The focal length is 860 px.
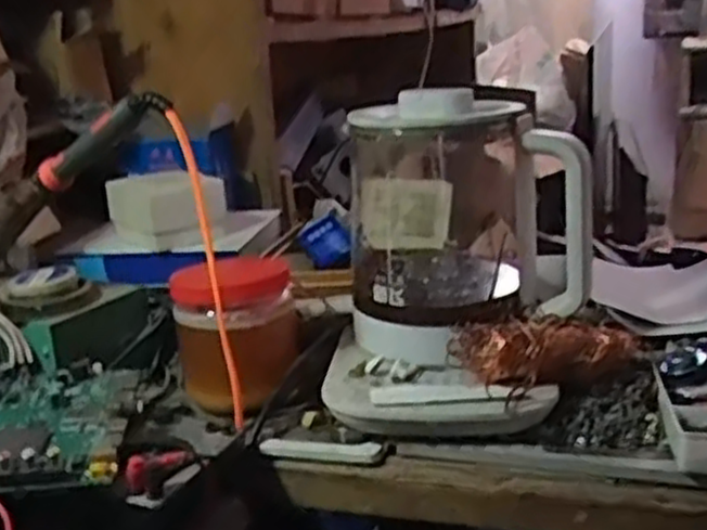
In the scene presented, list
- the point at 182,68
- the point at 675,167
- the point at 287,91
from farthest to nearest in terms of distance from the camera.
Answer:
the point at 675,167 → the point at 287,91 → the point at 182,68

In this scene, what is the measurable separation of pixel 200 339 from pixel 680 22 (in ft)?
8.158

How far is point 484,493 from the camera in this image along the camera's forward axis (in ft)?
1.837

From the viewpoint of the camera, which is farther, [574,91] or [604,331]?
[574,91]

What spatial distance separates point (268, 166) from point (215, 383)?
0.559m

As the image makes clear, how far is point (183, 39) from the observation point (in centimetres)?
111.3

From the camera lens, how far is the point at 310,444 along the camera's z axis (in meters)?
0.609

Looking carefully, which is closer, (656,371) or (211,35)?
(656,371)

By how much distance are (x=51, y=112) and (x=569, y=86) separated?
4.578ft

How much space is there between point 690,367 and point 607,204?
2267 mm

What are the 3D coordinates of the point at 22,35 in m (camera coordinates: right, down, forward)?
(-0.416, -0.289, 1.080)

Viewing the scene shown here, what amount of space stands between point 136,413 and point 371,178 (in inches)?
12.66

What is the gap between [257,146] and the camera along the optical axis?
1.158m

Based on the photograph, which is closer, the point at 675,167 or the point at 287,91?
the point at 287,91

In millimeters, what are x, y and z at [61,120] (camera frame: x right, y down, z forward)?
(-347, -171, 1023)

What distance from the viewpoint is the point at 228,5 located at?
1068 mm

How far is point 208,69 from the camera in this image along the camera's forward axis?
111.9 centimetres

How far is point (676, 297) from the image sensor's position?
2.350ft

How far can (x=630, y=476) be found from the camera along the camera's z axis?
0.541 m

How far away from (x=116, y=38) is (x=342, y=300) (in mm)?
585

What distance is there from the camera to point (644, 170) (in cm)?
261.1

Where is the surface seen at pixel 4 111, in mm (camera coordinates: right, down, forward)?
(-343, -152, 847)

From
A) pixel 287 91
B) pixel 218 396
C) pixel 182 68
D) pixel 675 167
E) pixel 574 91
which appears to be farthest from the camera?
pixel 675 167
